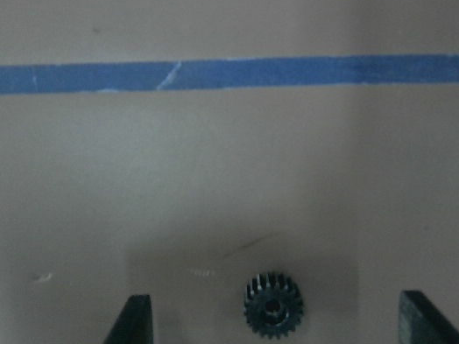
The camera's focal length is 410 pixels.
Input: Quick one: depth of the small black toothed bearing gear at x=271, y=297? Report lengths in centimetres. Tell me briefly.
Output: I'd estimate 15.0 cm.
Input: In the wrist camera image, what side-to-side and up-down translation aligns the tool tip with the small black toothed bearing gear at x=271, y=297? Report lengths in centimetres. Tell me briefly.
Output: 0.1 cm to the left and 0.7 cm up.
